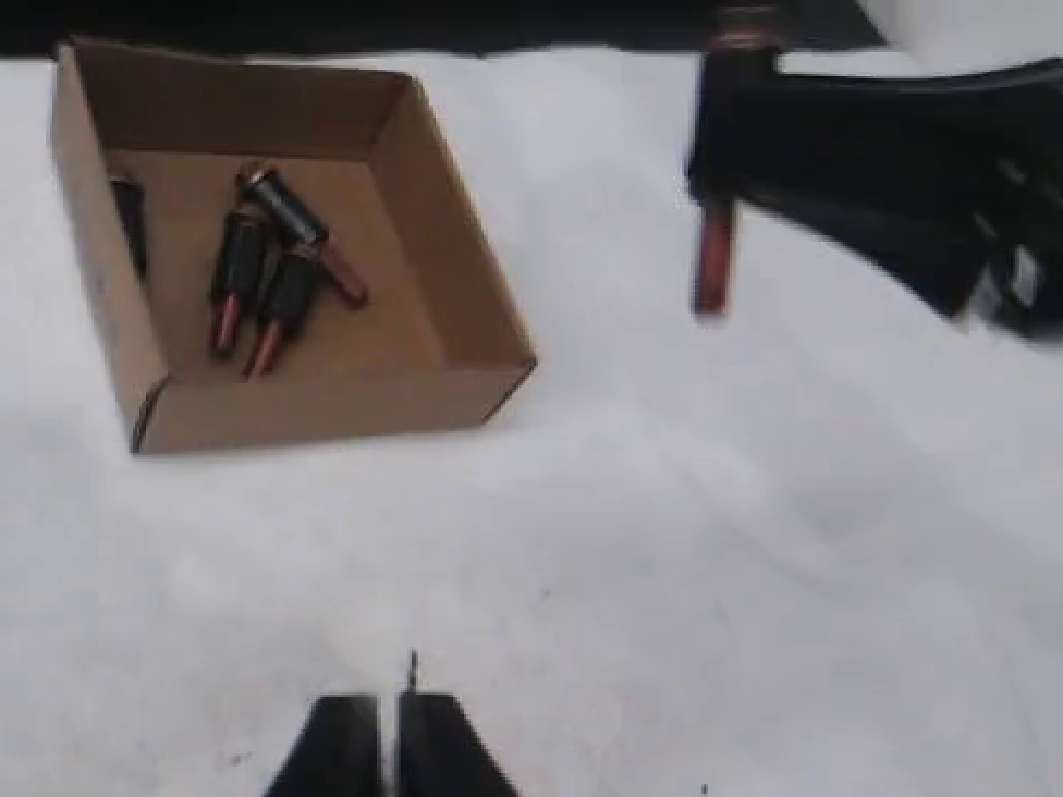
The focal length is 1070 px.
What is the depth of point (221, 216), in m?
0.442
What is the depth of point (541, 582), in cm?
40.7
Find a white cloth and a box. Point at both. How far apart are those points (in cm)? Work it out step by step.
White cloth: pixel (7, 663), depth ≈ 32.3 cm
Box: pixel (155, 103), depth ≈ 43.0 cm
Difference across the image ≈ 20.6 cm
Depth difference = 43.0 - 32.3 = 10.7 cm
Straight-line distance = √(difference across the image² + depth difference²) = √(20.6² + 10.7²) = 23.2 cm
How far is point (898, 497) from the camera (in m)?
0.500
